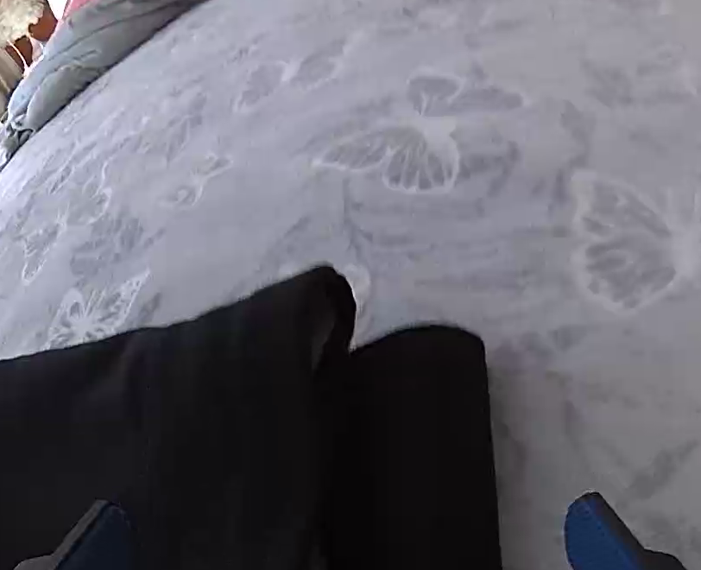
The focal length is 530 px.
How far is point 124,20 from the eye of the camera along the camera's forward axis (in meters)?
0.95

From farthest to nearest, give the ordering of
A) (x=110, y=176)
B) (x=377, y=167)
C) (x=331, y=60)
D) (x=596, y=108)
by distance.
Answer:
(x=110, y=176)
(x=331, y=60)
(x=377, y=167)
(x=596, y=108)

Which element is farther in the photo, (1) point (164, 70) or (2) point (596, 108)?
(1) point (164, 70)

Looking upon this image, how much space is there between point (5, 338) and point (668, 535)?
1.648ft

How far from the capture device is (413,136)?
1.039 feet

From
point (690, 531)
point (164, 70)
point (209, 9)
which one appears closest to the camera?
point (690, 531)

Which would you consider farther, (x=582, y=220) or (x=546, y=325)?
(x=582, y=220)

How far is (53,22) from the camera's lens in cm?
177.7

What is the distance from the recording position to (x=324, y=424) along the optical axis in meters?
0.18

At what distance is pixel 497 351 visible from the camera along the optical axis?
20.1 centimetres

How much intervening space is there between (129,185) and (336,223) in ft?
0.93

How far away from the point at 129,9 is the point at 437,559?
1152mm

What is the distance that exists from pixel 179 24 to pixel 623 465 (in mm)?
1075

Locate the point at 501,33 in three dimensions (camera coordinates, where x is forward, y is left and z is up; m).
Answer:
(0.365, -0.114, 0.196)

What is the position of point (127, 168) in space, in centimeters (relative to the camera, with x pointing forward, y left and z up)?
(51.0, 22.9, 12.5)

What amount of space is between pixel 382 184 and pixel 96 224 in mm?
302

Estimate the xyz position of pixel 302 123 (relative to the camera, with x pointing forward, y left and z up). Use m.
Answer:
(0.389, 0.036, 0.122)

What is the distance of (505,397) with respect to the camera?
0.19 meters

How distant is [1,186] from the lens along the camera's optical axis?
81.3 cm

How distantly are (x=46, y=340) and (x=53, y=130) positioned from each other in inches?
25.93

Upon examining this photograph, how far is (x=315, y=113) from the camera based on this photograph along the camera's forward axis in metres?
0.39

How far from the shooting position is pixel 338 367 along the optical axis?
0.636ft

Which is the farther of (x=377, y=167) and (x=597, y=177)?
(x=377, y=167)
